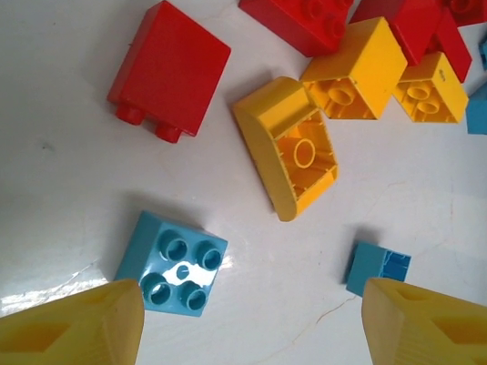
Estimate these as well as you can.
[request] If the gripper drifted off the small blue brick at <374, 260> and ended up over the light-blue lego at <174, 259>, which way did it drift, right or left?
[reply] left
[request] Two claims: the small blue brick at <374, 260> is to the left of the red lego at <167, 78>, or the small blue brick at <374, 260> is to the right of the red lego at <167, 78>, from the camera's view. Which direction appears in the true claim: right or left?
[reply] right
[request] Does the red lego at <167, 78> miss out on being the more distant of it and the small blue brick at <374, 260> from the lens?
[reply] yes
